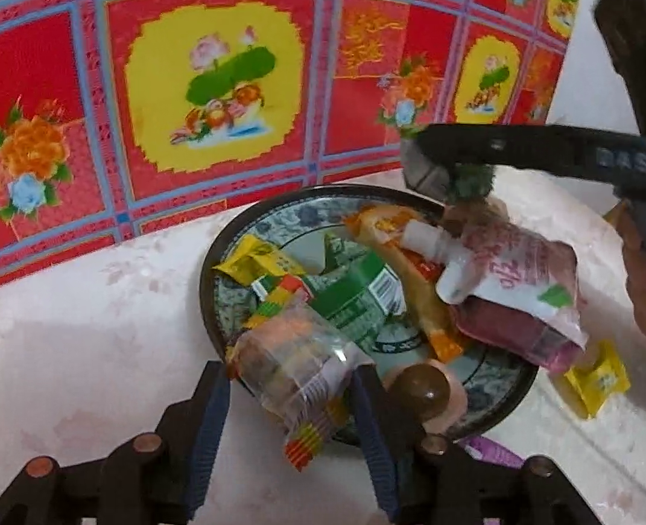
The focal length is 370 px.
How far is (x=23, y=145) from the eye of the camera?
0.144 m

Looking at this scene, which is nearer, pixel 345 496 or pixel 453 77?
pixel 345 496

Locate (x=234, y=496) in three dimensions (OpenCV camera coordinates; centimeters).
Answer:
(-3.0, 8.4, 11.0)

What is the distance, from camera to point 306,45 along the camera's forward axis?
0.693ft

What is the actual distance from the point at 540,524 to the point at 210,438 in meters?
0.081

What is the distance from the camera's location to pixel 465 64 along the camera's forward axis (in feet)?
0.983

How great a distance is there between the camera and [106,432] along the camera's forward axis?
0.386ft

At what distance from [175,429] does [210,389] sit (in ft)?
0.065

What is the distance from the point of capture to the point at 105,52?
145 mm

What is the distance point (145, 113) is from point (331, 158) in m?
0.151

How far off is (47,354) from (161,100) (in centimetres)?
15.1

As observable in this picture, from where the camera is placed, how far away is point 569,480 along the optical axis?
0.058 m

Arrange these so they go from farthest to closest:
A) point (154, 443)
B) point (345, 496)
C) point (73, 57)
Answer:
point (73, 57), point (345, 496), point (154, 443)

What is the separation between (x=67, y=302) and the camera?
162mm

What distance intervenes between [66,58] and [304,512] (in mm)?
232

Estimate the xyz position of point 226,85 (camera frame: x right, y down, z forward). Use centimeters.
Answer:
(-5.6, -10.8, 20.0)

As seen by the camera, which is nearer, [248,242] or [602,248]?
[248,242]

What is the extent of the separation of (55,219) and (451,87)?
0.345m

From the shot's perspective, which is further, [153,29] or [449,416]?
[153,29]

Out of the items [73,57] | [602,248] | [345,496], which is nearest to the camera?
[345,496]

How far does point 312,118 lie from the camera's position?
25.3 cm

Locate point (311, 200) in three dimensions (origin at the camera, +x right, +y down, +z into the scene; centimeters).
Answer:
(-0.7, -4.0, 23.2)

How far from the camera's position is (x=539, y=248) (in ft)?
0.494
